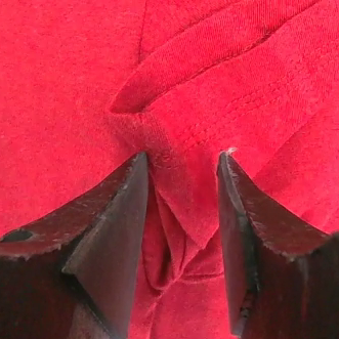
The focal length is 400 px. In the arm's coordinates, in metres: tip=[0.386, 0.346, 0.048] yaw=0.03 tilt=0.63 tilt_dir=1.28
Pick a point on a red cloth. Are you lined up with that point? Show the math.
Red cloth: pixel (13, 22)
Spot straight below the gripper: (179, 157)
Gap right in the image: about -0.058 m
Gap up in the image: about 0.050 m
Image right, in the arm's axes = (cos(yaw), sin(yaw)) = (cos(0.03), sin(0.03)) = (1.000, 0.030)
Image up, in the arm's axes = (-sin(yaw), cos(yaw)) = (-0.030, 1.000)
Move = gap right * image right + gap up * image up = -0.058 * (1.000, 0.030) + 0.050 * (-0.030, 1.000) = (-0.060, 0.048) m
Goal = tip + move = (0.386, 0.346) + (-0.060, 0.048) = (0.326, 0.394) m
Length of the move = sqrt((-0.060)^2 + 0.048^2) = 0.077 m
Lined up (within 0.02 m)? 0.077 >= 0.02, so no
